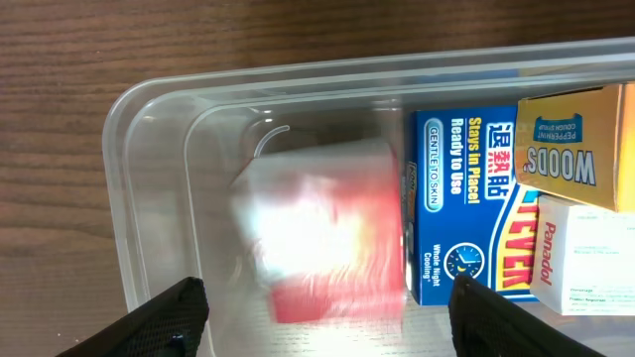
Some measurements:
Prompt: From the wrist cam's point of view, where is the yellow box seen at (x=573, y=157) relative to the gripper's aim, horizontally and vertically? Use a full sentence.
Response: Relative to where the gripper currently aims, the yellow box seen at (x=573, y=157) lies 9.5 cm to the right and 2.8 cm up.

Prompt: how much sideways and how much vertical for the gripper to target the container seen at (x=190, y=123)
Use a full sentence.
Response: The lateral and vertical move bringing the gripper in line with the container seen at (x=190, y=123) is 7.5 cm to the left and 1.9 cm up.

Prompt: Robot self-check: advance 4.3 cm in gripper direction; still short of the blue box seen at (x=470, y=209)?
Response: yep

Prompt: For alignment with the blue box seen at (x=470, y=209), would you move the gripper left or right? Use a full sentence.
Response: To grasp the blue box seen at (x=470, y=209), the jaws have to slide right.

